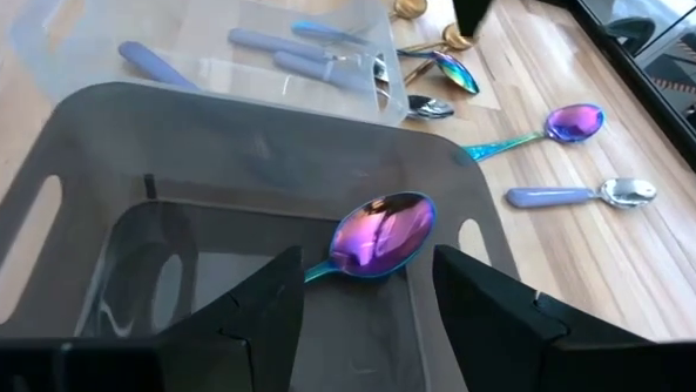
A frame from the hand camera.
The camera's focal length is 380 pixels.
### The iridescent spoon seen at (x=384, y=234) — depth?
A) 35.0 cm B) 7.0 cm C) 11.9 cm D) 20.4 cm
D) 20.4 cm

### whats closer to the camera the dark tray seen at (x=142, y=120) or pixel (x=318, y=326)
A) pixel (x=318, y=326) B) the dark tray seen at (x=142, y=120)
B) the dark tray seen at (x=142, y=120)

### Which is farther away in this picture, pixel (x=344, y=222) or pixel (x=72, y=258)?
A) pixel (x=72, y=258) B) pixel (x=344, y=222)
B) pixel (x=344, y=222)

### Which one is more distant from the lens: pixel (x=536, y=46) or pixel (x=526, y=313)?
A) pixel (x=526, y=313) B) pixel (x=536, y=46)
B) pixel (x=536, y=46)

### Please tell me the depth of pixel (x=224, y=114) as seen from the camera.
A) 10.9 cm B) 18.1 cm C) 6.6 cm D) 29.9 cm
B) 18.1 cm

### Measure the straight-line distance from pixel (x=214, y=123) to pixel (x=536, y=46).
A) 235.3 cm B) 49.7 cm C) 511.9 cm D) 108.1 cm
B) 49.7 cm

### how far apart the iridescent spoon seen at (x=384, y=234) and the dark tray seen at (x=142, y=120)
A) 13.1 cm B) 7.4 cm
A) 13.1 cm

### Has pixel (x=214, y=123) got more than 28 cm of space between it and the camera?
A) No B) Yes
A) No

